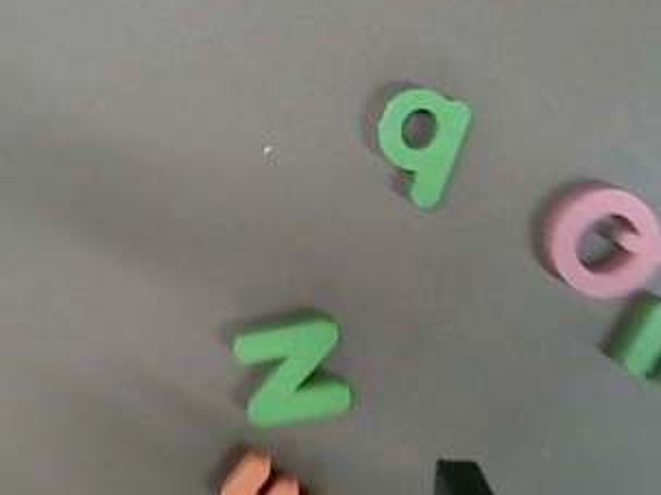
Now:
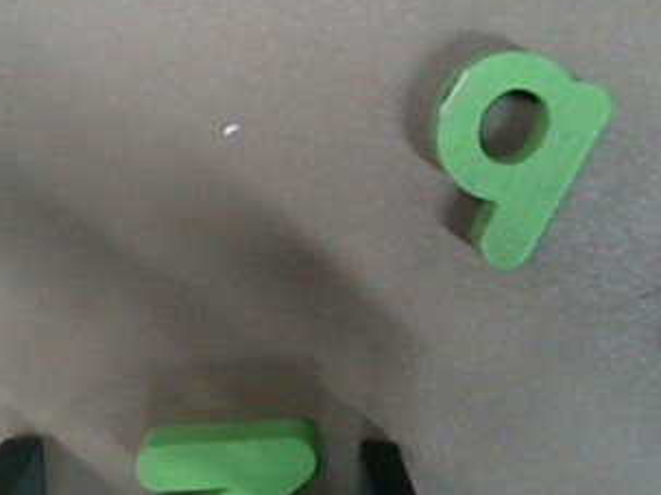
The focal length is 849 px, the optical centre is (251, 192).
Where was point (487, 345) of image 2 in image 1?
[426, 255]
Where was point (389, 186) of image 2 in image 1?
[357, 170]
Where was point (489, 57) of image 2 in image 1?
[401, 93]
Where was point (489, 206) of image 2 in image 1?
[413, 174]
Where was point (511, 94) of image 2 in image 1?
[416, 112]
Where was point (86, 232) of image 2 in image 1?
[191, 217]
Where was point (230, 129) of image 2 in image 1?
[266, 149]
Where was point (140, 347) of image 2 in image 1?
[228, 281]
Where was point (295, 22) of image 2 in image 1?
[295, 87]
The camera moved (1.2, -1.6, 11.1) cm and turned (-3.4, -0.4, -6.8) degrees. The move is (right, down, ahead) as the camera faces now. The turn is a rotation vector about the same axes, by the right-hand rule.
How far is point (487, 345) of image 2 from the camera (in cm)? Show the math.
In image 1: (426, 255)
Lens distortion: small
With the camera's turn undone = (426, 255) rotated by (3.4, 0.4, 6.8) degrees = (426, 225)
Shift in y = 225 - 345 = -120 px
Pixels from centre = 225 - 192 = 33 px
Depth = (focal length · move down - pixels from centre · move ahead) / shift = (849 · (-1.6) - 33 · 11.1) / (-120) = (-1358.4 - 366.3) / (-120) = -1724.7 / (-120) = 14.4 cm
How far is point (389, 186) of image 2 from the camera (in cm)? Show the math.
In image 1: (357, 170)
Lens distortion: small
With the camera's turn undone = (357, 170) rotated by (3.4, 0.4, 6.8) degrees = (368, 133)
Shift in y = 133 - 186 = -53 px
Pixels from centre = 133 - 192 = -59 px
Depth = (focal length · move down - pixels from centre · move ahead) / shift = (849 · (-1.6) - (-59) · 11.1) / (-53) = (-1358.4 - (-654.9)) / (-53) = -703.5 / (-53) = 13.3 cm
